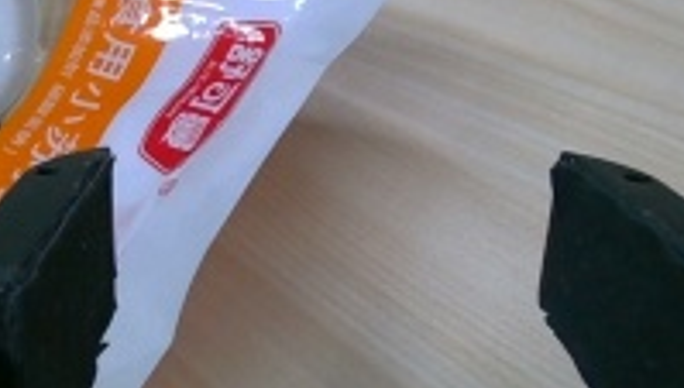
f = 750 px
Q1. Is the point at 228,125 nearer the camera than the point at 551,63, or is it the reverse?
A1. The point at 228,125

Q2. Is it the case that the point at 414,297 lies farther from the camera than the point at 489,8? True or false?
A2. False

Q3. Depth of the point at 242,228 from the viewer, in cm?
A3. ~19.4 cm

Q4. What's the as-the-crow-flies distance from the point at 242,228 to the point at 493,218, in cm?
A4. ~6.2 cm

Q5. Does the point at 146,293 appear deeper in the image than the point at 493,218? True or false?
A5. False

Q6. Estimate the real-world distance between the point at 146,293 and the point at 489,8. I need it in cm.
A6. ~13.2 cm

Q7. If you stretched a string from the point at 414,297 straight to the point at 228,125, how long would it be, in cm?
A7. ~5.8 cm

